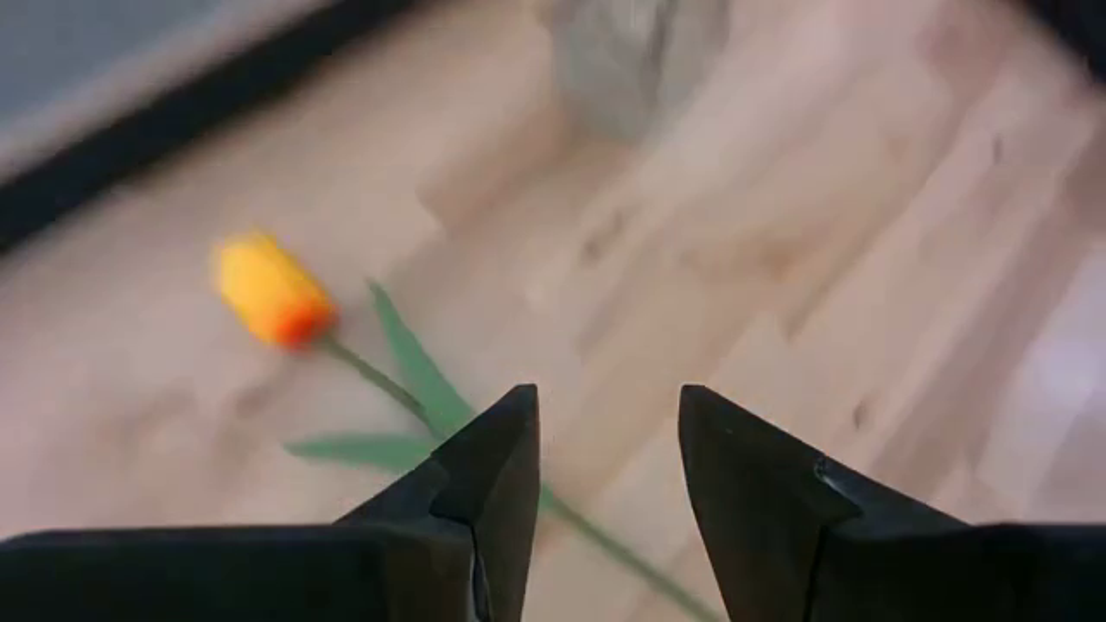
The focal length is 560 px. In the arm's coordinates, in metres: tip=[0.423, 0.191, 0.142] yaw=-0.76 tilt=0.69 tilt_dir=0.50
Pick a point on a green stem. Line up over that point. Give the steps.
Green stem: at (555, 503)
Going straight down, the gripper lands at: (503, 454)
Error right in the image ≈ 0.023 m
Error up in the image ≈ -0.020 m
Image right, in the arm's axes = (cos(yaw), sin(yaw)) = (cos(-0.76), sin(-0.76)) = (0.725, -0.689)
Image up, in the arm's axes = (-sin(yaw), cos(yaw)) = (0.689, 0.725)
Move = error right × image right + error up × image up = 0.023 × (0.725, -0.689) + (-0.020) × (0.689, 0.725) = (0.003, -0.030) m
New position = tip + move = (0.423, 0.191) + (0.003, -0.030) = (0.426, 0.161) m
Length of the move = √(0.003² + (-0.030)²) = 0.030 m
Lined up to begin with (within 0.02 m)? 0.030 ≥ 0.02, so no
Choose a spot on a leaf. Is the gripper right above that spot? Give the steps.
Leaf: at (446, 413)
Going straight down, the gripper lands at: (503, 454)
Error right in the image ≈ -0.025 m
Error up in the image ≈ 0.016 m
Image right, in the arm's axes = (cos(yaw), sin(yaw)) = (cos(-0.76), sin(-0.76)) = (0.725, -0.689)
Image up, in the arm's axes = (-sin(yaw), cos(yaw)) = (0.689, 0.725)
Move = error right × image right + error up × image up = -0.025 × (0.725, -0.689) + 0.016 × (0.689, 0.725) = (-0.007, 0.029) m
New position = tip + move = (0.423, 0.191) + (-0.007, 0.029) = (0.416, 0.220) m
Length of the move = √((-0.007)² + 0.029²) = 0.030 m
Lined up (within 0.02 m)? 0.030 ≥ 0.02, so no
